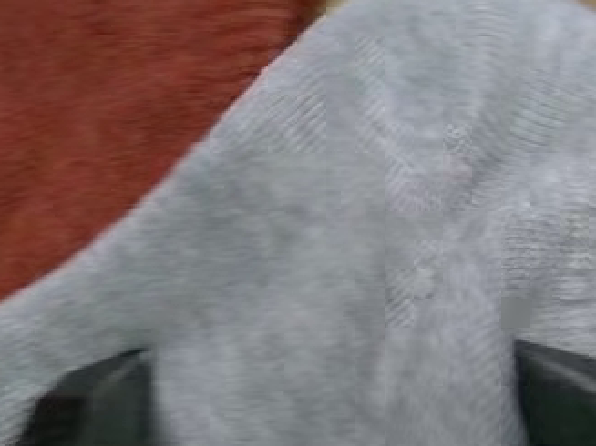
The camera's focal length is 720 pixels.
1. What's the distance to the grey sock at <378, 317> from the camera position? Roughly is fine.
10 centimetres.
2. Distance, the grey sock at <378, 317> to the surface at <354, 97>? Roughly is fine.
4 centimetres.
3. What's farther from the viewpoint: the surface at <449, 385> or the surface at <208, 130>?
The surface at <208, 130>.
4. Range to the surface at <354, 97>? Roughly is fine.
12 centimetres.
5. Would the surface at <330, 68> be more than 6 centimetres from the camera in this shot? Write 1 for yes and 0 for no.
1
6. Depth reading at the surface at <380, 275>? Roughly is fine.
10 centimetres.
